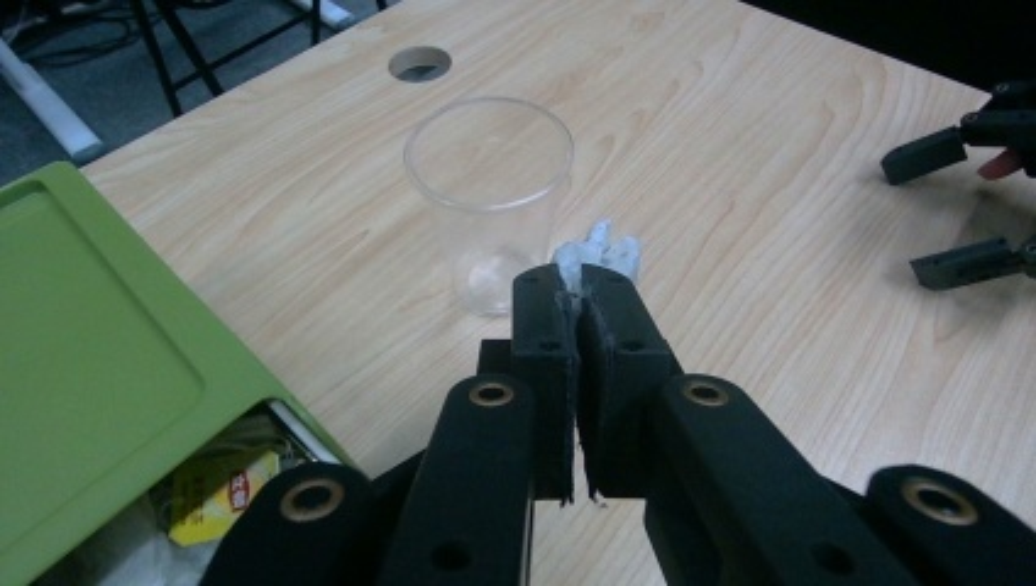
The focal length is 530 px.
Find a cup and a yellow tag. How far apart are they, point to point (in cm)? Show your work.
Cup: pixel (487, 155), depth ≈ 26.0 cm
Yellow tag: pixel (218, 482), depth ≈ 17.7 cm
Offset across the image ≈ 15.7 cm
Depth offset = 26.0 − 17.7 = 8.3 cm
Distance = √(offset across the image² + depth offset²) = √(15.7² + 8.3²) = 17.8 cm
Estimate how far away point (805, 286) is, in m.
0.293
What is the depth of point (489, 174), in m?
0.269
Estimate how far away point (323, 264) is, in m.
0.307
